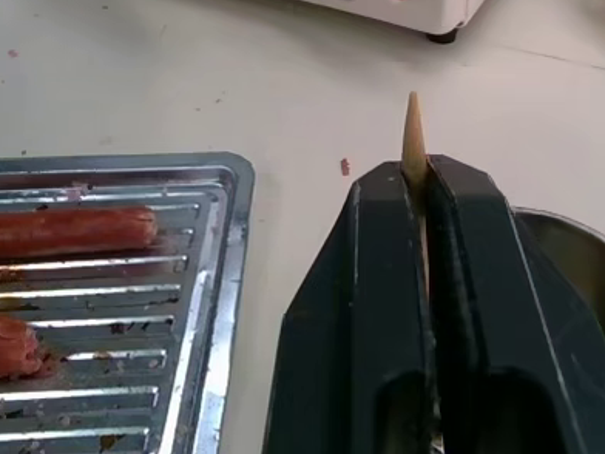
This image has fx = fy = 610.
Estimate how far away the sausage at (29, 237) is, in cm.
22.7
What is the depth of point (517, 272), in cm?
6.7
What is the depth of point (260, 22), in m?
0.38
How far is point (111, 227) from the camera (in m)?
0.23
